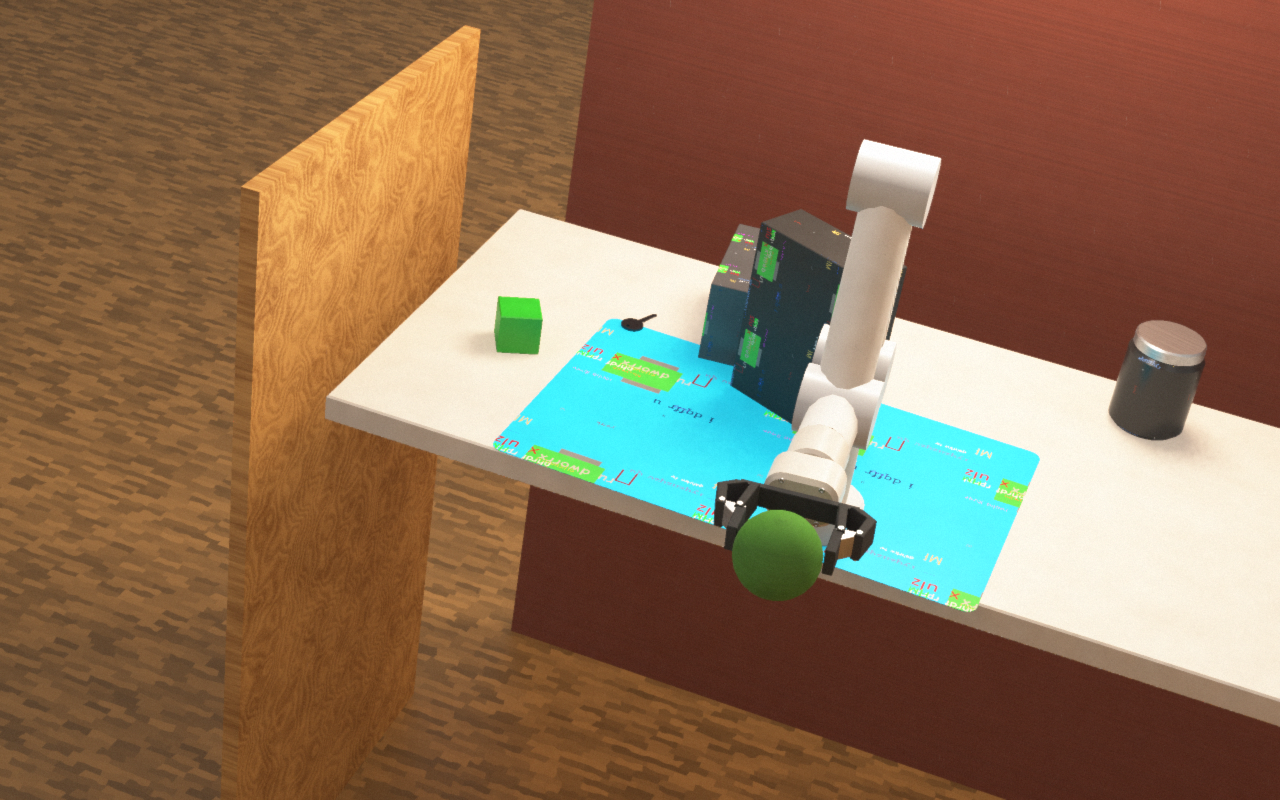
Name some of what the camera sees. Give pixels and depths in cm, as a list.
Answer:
- jar (1158, 380): 205.0 cm
- ball (777, 555): 148.8 cm

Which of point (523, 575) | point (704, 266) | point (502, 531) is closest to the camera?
point (704, 266)

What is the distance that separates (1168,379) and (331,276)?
2.954ft

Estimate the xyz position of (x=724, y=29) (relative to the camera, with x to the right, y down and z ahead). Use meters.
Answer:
(0.105, -0.461, 2.392)

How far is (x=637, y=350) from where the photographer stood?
210.3 cm

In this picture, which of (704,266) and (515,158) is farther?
(515,158)

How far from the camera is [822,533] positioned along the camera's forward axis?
1.82 meters

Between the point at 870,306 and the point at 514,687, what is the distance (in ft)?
4.41

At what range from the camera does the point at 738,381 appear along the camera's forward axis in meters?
2.06

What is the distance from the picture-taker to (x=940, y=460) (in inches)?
78.62

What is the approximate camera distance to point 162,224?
3.91 metres

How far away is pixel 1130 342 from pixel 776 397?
39.7 cm

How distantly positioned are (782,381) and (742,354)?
2.30 inches

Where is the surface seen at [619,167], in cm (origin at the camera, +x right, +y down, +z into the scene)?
(-2.7, -30.6, 253.1)

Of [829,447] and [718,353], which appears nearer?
[829,447]

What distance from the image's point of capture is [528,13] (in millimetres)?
5208

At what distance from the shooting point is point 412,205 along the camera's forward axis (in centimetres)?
223.3

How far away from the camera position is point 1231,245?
230.1 cm
